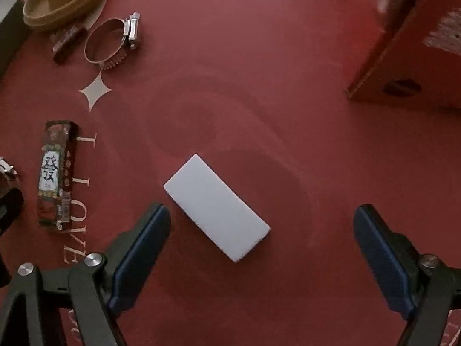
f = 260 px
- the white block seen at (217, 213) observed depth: 11.4 centimetres
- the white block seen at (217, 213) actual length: 5.0 centimetres
